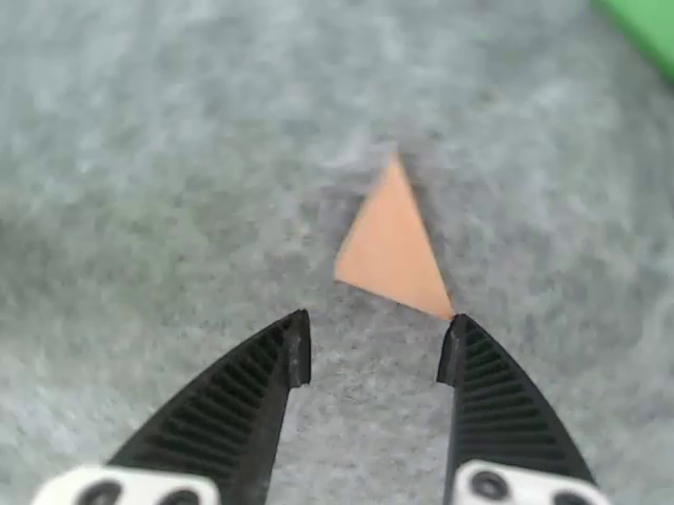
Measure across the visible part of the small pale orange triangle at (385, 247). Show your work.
Real size: about 2.6 cm
Edge pixels: (335, 265), (426, 234)
Size in the image = sqrt((426 - 335)^2 + (265 - 234)^2) = 96 px
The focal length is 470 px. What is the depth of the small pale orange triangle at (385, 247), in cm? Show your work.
Depth = focal length * real size / size in the image = 470 * 2.6 / 96 = 12.7 cm
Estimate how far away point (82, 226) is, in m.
0.130
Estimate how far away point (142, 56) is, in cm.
11.2
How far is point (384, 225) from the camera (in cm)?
12.3
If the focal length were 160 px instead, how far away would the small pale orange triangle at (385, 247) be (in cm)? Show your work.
Depth = focal length * real size / size in the image = 160 * 2.6 / 96 = 4.3 cm
